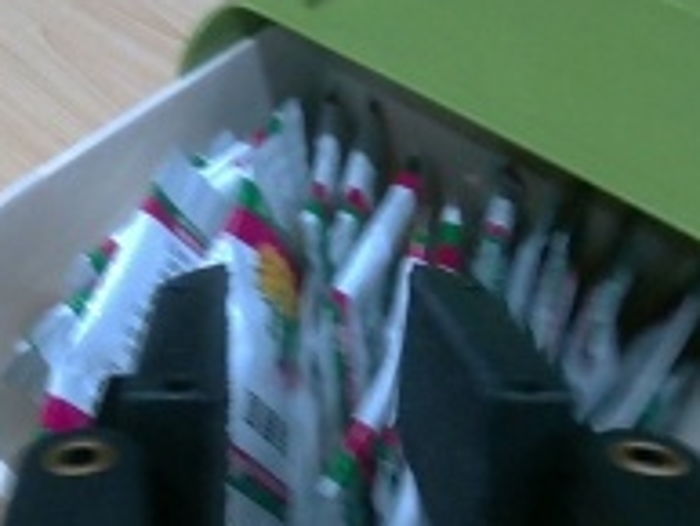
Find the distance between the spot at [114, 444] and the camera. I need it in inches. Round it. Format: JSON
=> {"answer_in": 3}
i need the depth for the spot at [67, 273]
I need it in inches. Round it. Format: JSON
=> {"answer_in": 7}
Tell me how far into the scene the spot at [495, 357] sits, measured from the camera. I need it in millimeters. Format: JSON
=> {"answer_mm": 85}
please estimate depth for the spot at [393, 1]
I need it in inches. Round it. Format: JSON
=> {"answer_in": 8}
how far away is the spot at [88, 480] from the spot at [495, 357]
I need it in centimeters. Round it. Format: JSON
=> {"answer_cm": 4}
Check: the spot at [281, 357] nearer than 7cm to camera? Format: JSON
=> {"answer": false}
